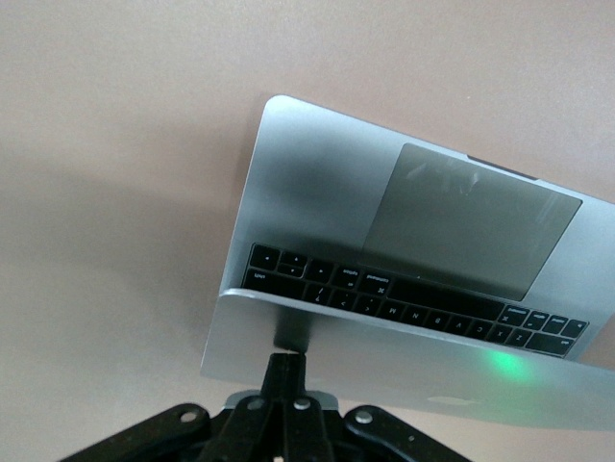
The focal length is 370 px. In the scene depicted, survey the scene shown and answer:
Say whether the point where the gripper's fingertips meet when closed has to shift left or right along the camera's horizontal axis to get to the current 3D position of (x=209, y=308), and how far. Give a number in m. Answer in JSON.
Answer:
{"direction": "left", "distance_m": 0.061}

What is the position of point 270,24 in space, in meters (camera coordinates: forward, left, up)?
(0.194, 0.021, 0.110)

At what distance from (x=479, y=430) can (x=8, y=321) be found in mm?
395

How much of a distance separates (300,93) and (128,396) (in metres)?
0.261

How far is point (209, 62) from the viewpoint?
7.84 inches

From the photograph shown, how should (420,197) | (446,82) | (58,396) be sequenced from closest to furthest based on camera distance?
(446,82) < (420,197) < (58,396)

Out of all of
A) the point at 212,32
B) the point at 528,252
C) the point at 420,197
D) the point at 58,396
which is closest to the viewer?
the point at 212,32

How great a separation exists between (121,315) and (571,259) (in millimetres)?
325

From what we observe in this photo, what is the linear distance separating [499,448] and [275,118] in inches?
14.57

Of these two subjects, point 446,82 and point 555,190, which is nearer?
point 446,82

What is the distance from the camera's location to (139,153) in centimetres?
21.6

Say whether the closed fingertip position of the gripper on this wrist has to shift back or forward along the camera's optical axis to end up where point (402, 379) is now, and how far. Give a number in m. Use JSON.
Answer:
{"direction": "forward", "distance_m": 0.048}

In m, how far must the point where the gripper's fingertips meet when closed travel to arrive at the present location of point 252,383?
0.143

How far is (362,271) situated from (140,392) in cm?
19.8

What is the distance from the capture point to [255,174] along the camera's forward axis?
0.728 ft

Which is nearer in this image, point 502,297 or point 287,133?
point 287,133

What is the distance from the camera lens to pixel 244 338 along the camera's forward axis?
185 millimetres

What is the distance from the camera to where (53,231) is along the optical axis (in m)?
0.230

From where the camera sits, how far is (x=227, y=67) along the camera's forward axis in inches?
7.91

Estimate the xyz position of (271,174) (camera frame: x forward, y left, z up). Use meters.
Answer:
(0.223, 0.023, 0.036)

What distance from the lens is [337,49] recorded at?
0.663 feet

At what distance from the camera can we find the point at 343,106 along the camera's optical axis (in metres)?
0.215

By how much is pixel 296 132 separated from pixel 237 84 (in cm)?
4.1

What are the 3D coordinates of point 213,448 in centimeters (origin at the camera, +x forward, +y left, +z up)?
(9.0, 2.4, -5.2)

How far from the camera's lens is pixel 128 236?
0.236 metres

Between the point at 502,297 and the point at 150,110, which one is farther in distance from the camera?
the point at 502,297

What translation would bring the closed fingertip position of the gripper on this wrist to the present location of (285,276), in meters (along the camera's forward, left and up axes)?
(0.088, 0.006, 0.034)
